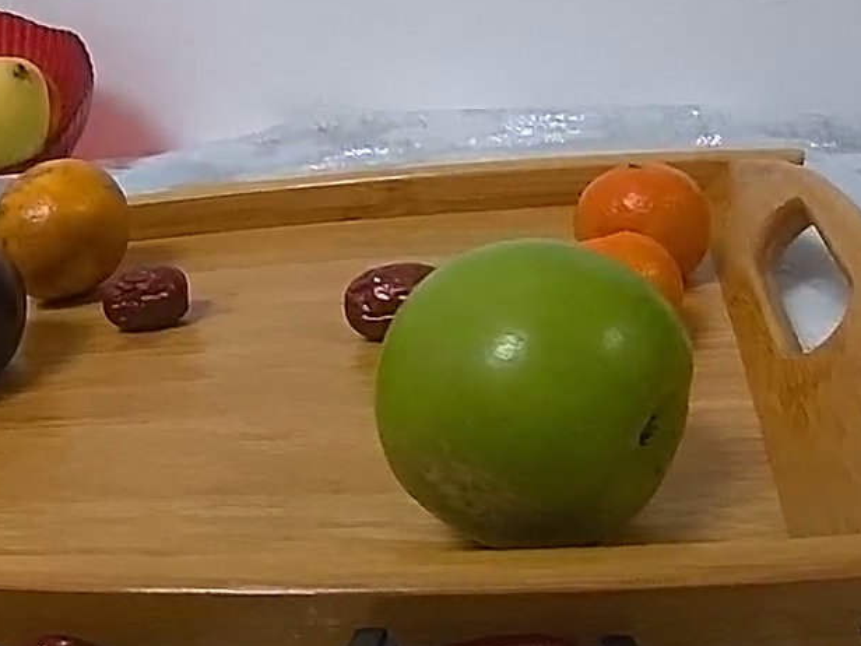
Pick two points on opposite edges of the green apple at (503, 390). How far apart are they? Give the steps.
Physical span ≈ 5.8 cm
Edge pixels: (376, 377), (687, 411)
Span in pixels = √((687 − 376)² + (411 − 377)²) = 313 px
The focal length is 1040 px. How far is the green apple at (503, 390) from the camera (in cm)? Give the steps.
Distance from the camera = focal length × physical span / span in pixels = 1040 × 5.8 / 313 = 19.3 cm
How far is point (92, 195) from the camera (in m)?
0.348
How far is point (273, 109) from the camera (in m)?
0.743
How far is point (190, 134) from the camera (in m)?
0.756
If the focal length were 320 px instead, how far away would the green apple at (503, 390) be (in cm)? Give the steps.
Distance from the camera = focal length × physical span / span in pixels = 320 × 5.8 / 313 = 5.9 cm
